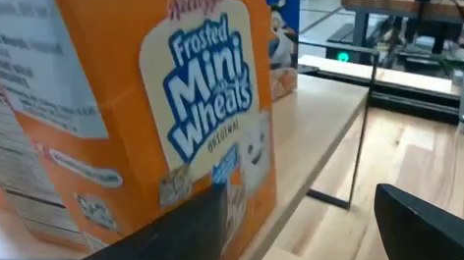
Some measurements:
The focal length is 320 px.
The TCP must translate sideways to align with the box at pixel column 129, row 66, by 41 millimeters left.
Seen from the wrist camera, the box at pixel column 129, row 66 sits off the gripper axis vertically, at 48 millimeters up.
